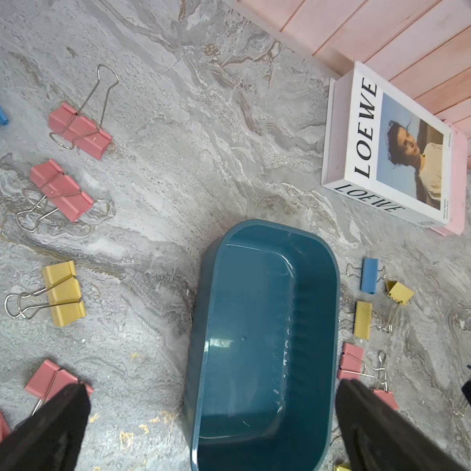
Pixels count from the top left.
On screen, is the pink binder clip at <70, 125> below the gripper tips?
no

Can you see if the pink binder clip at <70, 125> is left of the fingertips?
yes

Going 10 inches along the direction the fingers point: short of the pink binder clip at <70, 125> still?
no

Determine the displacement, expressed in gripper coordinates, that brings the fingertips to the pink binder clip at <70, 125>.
left 5.0 inches / up 2.7 inches / forward 7.7 inches

